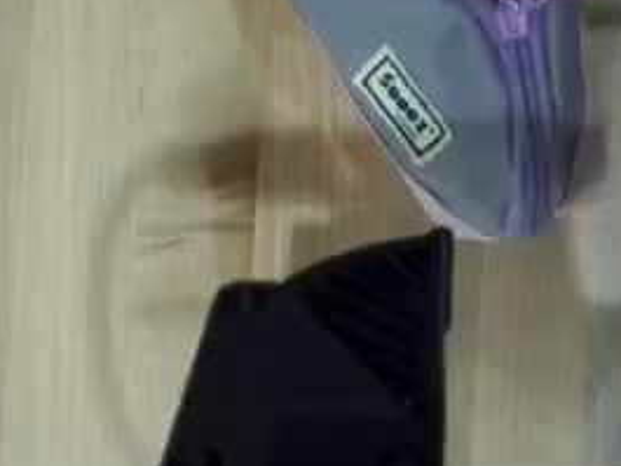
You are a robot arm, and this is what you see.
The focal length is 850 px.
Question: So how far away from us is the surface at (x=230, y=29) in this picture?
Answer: 0.347 metres

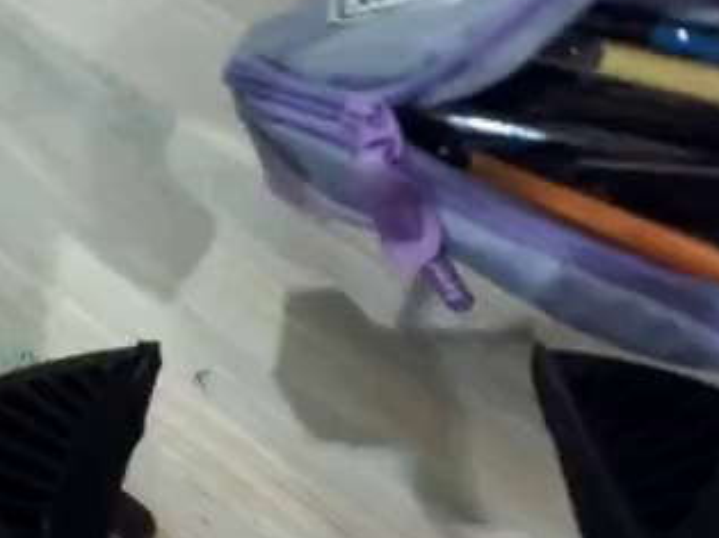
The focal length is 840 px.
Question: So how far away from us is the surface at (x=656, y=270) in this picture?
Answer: 0.224 metres

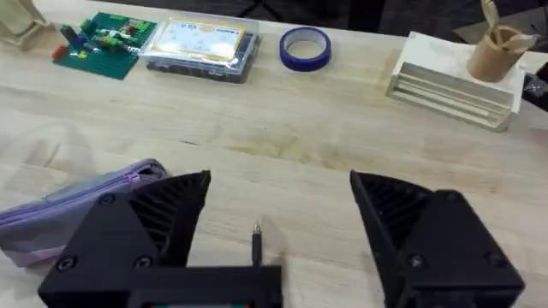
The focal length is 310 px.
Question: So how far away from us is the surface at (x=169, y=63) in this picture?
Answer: 0.569 metres

